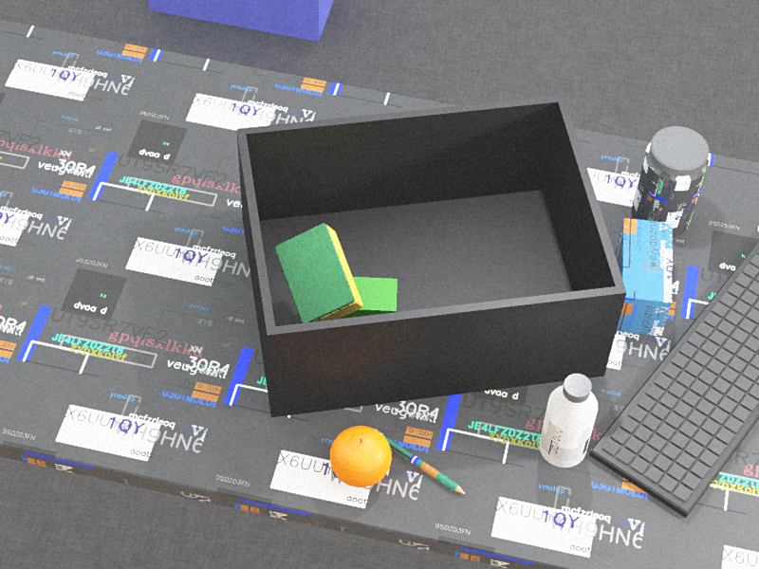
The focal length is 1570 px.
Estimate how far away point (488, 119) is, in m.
1.907
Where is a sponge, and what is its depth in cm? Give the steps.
Position in the image: (319, 275)
Edges: (289, 287), (348, 264)
Size in pixels = sqrt((348 - 289)**2 + (287 - 264)**2) = 63 px
Real size ~ 7.2 cm
Distance from the camera = focal length * real size / size in pixels = 1570 * 7.2 / 63 = 179.4 cm
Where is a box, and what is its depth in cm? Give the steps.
Position in the image: (645, 275)
Edges: (642, 333), (644, 220)
Size in pixels = sqrt((644 - 642)**2 + (333 - 220)**2) = 113 px
Real size ~ 13.9 cm
Distance from the camera = focal length * real size / size in pixels = 1570 * 13.9 / 113 = 193.1 cm
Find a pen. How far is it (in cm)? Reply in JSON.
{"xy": [423, 466], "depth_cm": 178.4}
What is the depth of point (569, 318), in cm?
175.9
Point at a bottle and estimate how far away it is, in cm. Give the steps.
Position in the image: (568, 422)
Edges: (546, 414), (592, 426)
Size in pixels = sqrt((592 - 546)**2 + (426 - 414)**2) = 48 px
Real size ~ 5.3 cm
Distance from the camera = focal length * real size / size in pixels = 1570 * 5.3 / 48 = 173.4 cm
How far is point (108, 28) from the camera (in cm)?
345.8
